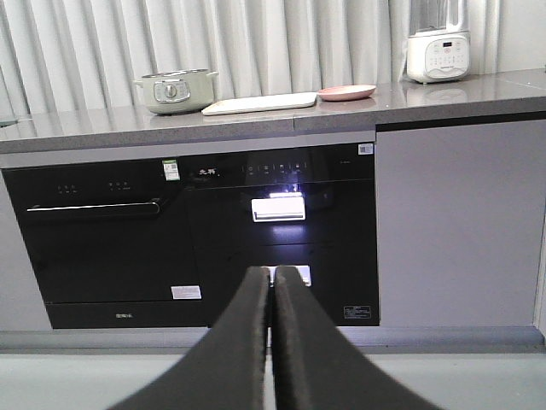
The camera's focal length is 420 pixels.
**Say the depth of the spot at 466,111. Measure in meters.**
~1.125 m

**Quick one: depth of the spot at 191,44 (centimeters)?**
~176.7 cm

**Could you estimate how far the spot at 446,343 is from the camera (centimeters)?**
~141.0 cm

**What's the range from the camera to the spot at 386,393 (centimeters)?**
~6.2 cm

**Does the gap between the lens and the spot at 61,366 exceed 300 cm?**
No

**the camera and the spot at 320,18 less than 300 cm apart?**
Yes

